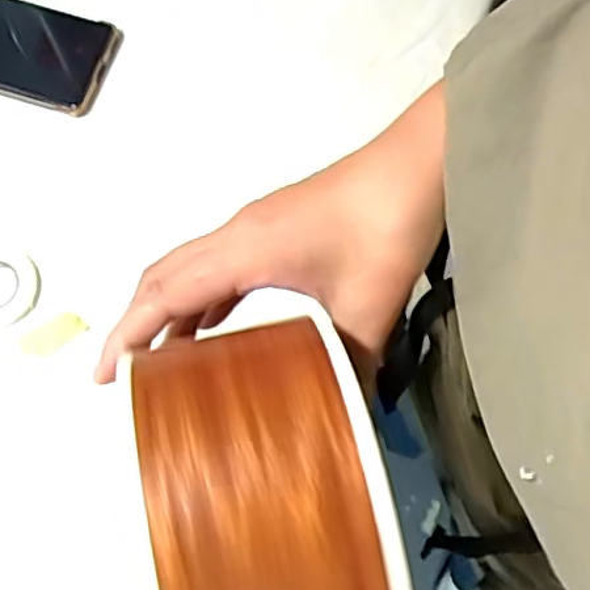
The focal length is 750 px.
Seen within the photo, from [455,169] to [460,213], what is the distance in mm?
15

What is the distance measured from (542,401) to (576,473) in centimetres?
2.5

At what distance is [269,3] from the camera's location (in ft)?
1.841

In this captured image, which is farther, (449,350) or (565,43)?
(449,350)

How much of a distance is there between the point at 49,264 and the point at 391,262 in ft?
1.024

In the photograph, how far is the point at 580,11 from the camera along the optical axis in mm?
201

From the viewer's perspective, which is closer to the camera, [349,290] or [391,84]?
[349,290]

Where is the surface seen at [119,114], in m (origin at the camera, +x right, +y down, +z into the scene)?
(-0.127, -0.131, 0.543)

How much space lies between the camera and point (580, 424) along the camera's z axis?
0.749 ft

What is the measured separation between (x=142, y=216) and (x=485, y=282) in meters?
0.317

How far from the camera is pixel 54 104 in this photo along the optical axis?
0.542 meters

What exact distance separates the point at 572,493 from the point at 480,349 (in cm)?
6.2

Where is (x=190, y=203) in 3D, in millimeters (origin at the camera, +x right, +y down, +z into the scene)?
(-75, -66, 538)

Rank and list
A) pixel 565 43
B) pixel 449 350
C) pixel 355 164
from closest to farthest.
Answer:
1. pixel 565 43
2. pixel 355 164
3. pixel 449 350

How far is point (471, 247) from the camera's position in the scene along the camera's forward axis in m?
0.266

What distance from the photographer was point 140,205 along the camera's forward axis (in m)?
0.526

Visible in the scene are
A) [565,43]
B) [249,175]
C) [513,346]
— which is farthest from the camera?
[249,175]

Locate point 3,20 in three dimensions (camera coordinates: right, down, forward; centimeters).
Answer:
(-21.7, -20.5, 55.7)

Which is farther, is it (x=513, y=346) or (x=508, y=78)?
(x=513, y=346)

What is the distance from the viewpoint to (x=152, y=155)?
0.540 metres

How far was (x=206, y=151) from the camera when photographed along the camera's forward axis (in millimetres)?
547

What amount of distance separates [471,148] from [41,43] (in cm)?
40.9

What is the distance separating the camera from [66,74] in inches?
21.35
